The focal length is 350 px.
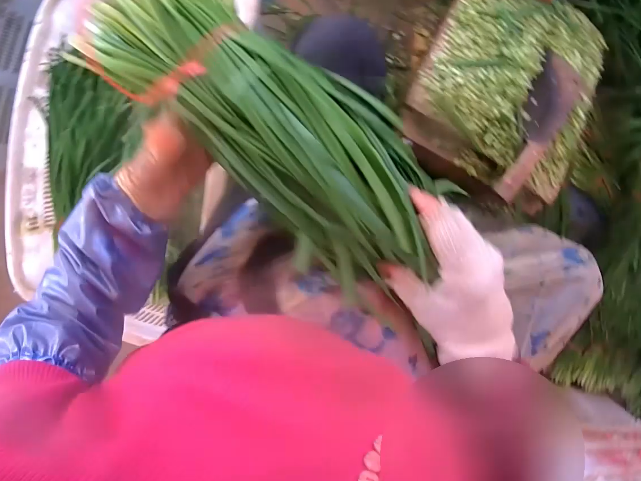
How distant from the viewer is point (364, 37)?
72.8 centimetres

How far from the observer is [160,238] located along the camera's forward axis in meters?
0.290

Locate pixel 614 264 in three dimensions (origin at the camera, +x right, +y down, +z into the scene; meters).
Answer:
(0.804, 0.059, 0.688)

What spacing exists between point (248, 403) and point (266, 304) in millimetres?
122

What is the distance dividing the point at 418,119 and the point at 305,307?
1.324 feet

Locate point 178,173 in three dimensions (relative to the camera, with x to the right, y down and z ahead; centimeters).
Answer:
(-12.2, -5.8, 28.0)

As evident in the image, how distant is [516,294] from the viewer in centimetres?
39.2

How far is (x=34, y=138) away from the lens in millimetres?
500

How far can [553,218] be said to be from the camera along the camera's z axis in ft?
2.270

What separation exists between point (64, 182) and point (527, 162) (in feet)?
2.794

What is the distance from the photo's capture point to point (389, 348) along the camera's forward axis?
0.281 m

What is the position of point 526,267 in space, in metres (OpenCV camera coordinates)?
(0.272, 0.034, 0.397)

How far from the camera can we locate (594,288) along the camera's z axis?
362 millimetres

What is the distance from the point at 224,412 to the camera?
0.169 metres

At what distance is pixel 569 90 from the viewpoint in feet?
1.506

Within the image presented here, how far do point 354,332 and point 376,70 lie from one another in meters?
0.665

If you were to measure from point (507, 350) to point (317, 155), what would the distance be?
218 millimetres
